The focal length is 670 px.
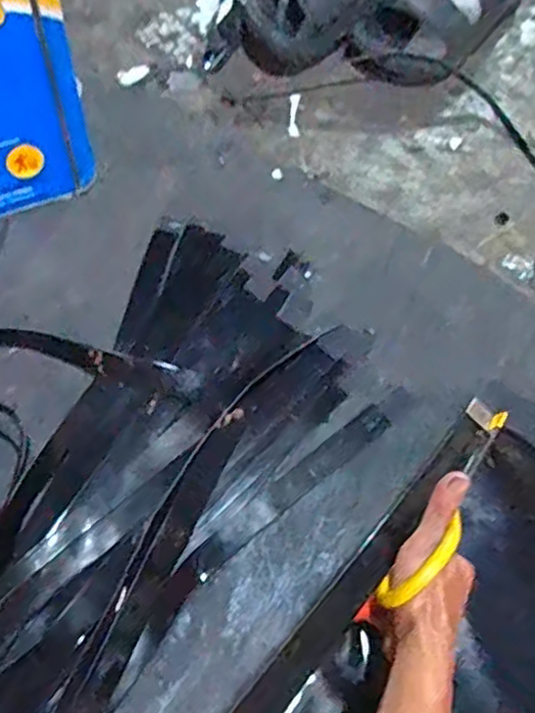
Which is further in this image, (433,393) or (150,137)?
(150,137)

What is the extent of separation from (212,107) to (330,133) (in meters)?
0.14

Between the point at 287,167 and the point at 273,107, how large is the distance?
91 mm

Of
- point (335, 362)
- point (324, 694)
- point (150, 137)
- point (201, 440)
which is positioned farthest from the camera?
point (150, 137)

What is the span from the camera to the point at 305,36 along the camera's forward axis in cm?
85.6

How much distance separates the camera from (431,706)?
39.8cm

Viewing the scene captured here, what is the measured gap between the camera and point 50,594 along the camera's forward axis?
517mm

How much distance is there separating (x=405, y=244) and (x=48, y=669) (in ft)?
1.73

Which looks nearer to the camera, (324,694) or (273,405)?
(324,694)

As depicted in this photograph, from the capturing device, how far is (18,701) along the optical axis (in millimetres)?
477

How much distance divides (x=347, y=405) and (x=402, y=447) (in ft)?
0.21

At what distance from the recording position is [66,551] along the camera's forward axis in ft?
1.76

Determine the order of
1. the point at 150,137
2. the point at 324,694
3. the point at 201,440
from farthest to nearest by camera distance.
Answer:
the point at 150,137
the point at 201,440
the point at 324,694

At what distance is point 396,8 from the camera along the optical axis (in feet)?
2.88

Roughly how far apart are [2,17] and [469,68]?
551mm

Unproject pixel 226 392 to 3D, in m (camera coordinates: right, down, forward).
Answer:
(-0.038, 0.035, 0.620)

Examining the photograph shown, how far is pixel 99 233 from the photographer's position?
69.9 cm

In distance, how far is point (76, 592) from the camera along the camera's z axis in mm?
521

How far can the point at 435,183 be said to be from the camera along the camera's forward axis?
2.650ft

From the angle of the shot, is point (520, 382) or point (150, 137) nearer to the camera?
point (520, 382)

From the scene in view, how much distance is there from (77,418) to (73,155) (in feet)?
0.91

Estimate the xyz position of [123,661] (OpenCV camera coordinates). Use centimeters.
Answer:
(-11.8, 25.2, 51.2)

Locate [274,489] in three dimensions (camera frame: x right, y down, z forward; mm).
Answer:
(7, 123, 607)
